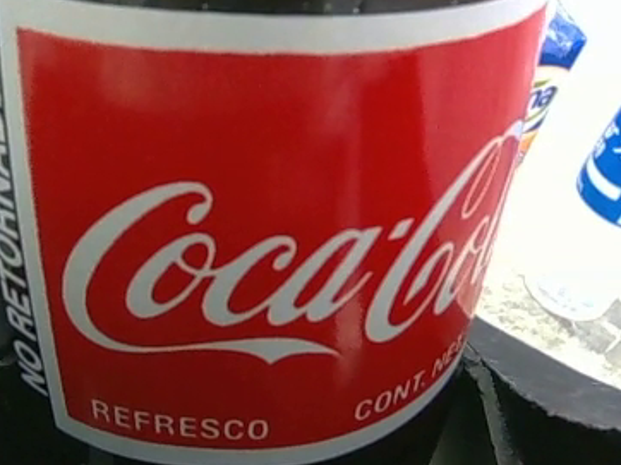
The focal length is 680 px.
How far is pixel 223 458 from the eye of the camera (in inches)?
2.90

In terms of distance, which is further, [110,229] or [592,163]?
[592,163]

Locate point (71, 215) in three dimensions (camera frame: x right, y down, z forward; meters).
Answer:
(-0.022, -0.002, 0.060)

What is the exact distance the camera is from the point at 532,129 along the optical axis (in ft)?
1.14

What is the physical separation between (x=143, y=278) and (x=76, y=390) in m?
0.02

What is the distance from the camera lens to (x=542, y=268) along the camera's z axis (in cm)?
50.4

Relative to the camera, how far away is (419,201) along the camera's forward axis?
0.06 meters

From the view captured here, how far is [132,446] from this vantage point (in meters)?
0.07

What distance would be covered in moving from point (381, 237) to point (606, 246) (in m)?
0.44

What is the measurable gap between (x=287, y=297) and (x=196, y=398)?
15 mm

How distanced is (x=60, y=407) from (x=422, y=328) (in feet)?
0.13

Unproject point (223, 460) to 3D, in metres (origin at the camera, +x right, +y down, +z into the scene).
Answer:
(-0.009, 0.025, 0.074)

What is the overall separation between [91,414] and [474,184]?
47 mm

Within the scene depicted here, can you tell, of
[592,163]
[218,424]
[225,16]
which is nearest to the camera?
[225,16]

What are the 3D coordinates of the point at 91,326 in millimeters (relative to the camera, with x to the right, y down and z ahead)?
(-22, 9, 66)

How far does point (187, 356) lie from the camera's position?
6.6cm

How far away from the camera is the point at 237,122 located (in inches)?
2.14

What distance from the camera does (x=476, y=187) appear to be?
68 millimetres

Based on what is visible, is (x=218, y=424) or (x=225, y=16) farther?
(x=218, y=424)

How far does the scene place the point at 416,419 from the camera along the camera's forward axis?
0.273ft

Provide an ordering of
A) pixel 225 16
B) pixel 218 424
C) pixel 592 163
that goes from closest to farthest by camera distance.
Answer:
pixel 225 16, pixel 218 424, pixel 592 163
